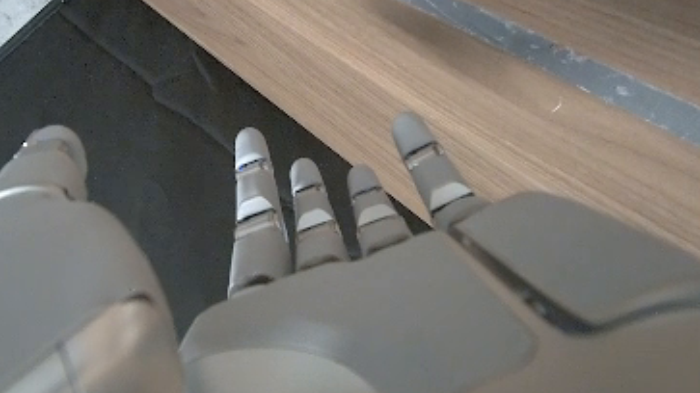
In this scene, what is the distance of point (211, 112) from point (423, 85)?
0.357 metres

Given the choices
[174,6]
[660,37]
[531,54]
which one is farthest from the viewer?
[174,6]

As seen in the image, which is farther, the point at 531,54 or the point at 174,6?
the point at 174,6

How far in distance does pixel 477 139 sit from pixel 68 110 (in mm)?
630

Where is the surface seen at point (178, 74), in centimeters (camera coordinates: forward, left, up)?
(61.7, 26.7, 17.5)

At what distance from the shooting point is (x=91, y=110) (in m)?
0.614

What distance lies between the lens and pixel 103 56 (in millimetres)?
663

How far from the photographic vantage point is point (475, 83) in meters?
0.290

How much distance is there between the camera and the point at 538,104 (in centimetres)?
27.0

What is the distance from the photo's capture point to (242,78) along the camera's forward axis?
58.2cm

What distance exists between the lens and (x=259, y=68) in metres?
0.513

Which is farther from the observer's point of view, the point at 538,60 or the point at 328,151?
the point at 328,151

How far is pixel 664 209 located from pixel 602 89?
7.4cm

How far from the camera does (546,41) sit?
0.236 meters

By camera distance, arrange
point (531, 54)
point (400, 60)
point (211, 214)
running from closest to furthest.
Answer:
point (531, 54) → point (400, 60) → point (211, 214)

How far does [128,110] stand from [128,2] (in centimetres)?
24.6

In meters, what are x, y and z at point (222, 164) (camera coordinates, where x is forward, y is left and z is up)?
(0.540, 0.168, 0.038)

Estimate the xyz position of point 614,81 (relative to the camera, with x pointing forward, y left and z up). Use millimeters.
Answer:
(230, -120, 51)

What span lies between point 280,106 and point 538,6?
37.5cm

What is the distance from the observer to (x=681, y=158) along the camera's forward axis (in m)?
0.240

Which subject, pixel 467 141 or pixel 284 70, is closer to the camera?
pixel 467 141

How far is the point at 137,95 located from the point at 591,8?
0.598 meters

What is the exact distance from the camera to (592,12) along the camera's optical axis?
0.211 m
